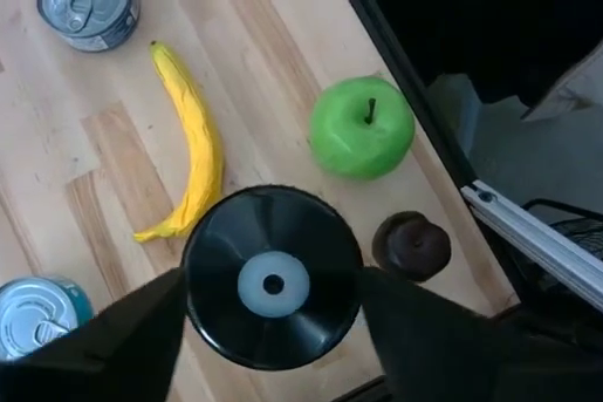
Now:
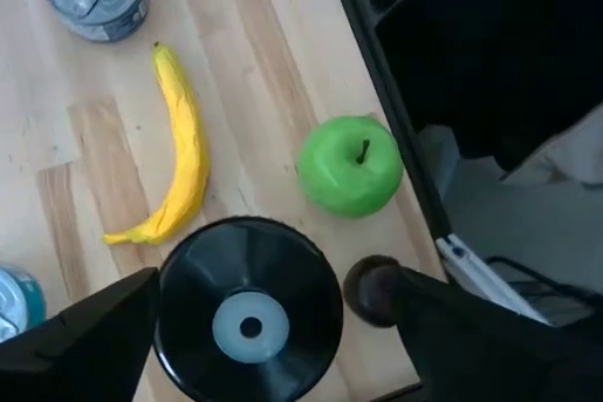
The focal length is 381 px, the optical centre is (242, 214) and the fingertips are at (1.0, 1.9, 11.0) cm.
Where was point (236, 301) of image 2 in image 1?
[256, 262]
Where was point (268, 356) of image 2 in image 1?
[294, 308]
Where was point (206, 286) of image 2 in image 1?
[229, 254]
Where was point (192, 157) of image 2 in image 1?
[205, 146]
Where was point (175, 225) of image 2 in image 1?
[198, 214]
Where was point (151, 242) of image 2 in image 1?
[179, 233]
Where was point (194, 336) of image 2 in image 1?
[226, 302]
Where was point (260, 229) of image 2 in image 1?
[273, 196]
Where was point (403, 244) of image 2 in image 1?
[427, 198]
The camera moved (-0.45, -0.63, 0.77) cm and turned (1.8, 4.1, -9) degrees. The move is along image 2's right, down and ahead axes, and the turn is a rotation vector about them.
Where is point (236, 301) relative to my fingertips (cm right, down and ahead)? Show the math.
Same point in image 1: (256, 262)
Lens distortion: small
With the camera's turn undone = (256, 262) rotated by (-1.8, -4.1, 9) degrees = (220, 274)
Disparity in y = 274 − 301 = -27 px
Pixels from centre = 274 − 214 = 60 px
Depth = (focal length × move down − pixels from centre × move ahead) ÷ disparity = (381 × (-0.63) − 60 × 0.77) ÷ (-27) = (-240.03 − 46.2) ÷ (-27) = -286.23 ÷ (-27) = 10.6 cm
Right of the camera = (x − centre x) × depth ÷ focal length = (236 − 242) × 10.6 ÷ 381 = -0.2 cm
Down from the camera = (y − centre y) × depth ÷ focal length = (301 − 214) × 10.6 ÷ 381 = 2.4 cm
From the fingertips = (right, down, depth) − fingertips = (-0.2, 2.4, 10.6) − (1.0, 1.9, 11.0) = (-1.2, 0.5, -0.4) cm
If I closed now, would that point be between the fingertips? yes
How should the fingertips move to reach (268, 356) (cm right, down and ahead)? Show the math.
Same point in image 1: (294, 308)
Lens distortion: small
With the camera's turn undone = (294, 308) rotated by (-1.8, -4.1, 9) degrees = (251, 325)
Disparity in y = 325 − 356 = -31 px
Pixels from centre = 325 − 214 = 111 px
Depth = (focal length × move down − pixels from centre × move ahead) ÷ disparity = (381 × (-0.63) − 111 × 0.77) ÷ (-31) = (-240.03 − 85.47) ÷ (-31) = -325.5 ÷ (-31) = 10.5 cm
Right of the camera = (x − centre x) × depth ÷ focal length = (268 − 242) × 10.5 ÷ 381 = 0.7 cm
Down from the camera = (y − centre y) × depth ÷ focal length = (356 − 214) × 10.5 ÷ 381 = 3.9 cm
From the fingertips = (right, down, depth) − fingertips = (0.7, 3.9, 10.5) − (1.0, 1.9, 11.0) = (-0.3, 2.0, -0.5) cm
If I closed now, would that point be between the fingertips? maybe
